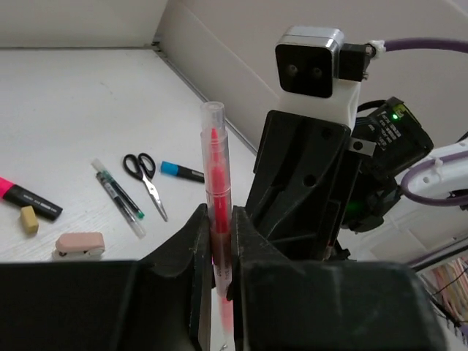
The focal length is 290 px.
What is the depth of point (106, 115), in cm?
60.9
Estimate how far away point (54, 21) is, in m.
0.623
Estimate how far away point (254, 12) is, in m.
0.756
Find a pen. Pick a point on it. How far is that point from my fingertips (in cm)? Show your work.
Where the fingertips would meet: pixel (224, 210), depth ≈ 14.9 cm
Pen: pixel (130, 219), depth ≈ 49.4 cm
Forward = object depth - fingertip depth = 49.4 - 14.9 = 34.5 cm
Right of the fingertips ≈ -17.7 cm
Down from the fingertips ≈ 5.2 cm
Distance = sqrt(forward^2 + right^2 + down^2) = sqrt(34.5^2 + (-17.7)^2 + 5.2^2) = 39.1 cm
